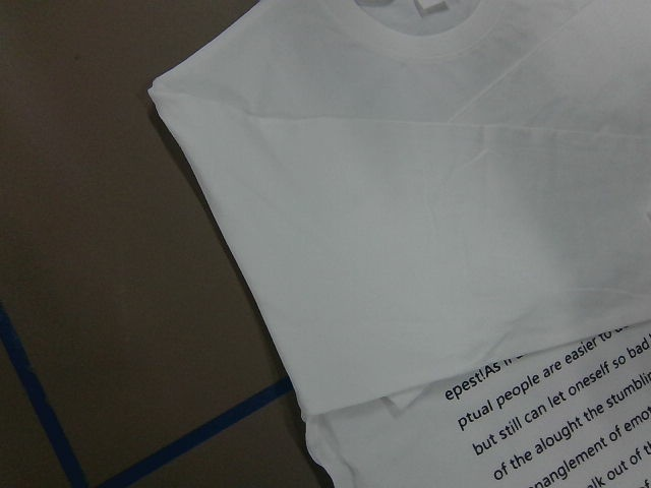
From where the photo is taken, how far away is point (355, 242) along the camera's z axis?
354 millimetres

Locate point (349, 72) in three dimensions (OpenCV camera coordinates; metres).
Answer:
(0.019, -0.140, 0.381)

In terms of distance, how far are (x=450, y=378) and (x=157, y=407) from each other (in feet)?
0.67

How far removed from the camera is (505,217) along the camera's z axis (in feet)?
1.23

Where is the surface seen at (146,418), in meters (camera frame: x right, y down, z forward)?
(-0.119, 0.114, 0.314)

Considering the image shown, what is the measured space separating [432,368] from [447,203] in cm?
12.6

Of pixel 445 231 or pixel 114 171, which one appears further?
pixel 445 231

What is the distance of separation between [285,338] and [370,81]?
214mm

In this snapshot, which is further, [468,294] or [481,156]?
[481,156]

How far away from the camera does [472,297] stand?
356 millimetres

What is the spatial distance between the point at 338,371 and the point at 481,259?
14.0 centimetres

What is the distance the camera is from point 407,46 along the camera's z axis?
15.41 inches

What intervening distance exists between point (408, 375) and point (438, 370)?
0.02 m

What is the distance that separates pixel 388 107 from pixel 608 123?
0.20m

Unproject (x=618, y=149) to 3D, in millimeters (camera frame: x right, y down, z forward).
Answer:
(251, -83, 403)

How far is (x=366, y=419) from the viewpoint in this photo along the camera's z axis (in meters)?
0.33

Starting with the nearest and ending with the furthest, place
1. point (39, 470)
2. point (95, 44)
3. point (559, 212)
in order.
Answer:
point (39, 470), point (95, 44), point (559, 212)

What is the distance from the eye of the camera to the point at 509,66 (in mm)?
401

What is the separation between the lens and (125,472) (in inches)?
12.08

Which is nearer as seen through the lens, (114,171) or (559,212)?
(114,171)

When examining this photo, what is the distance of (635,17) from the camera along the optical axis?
432 mm

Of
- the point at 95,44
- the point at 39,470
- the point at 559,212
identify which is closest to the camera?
the point at 39,470

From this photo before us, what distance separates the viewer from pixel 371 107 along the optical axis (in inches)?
14.89
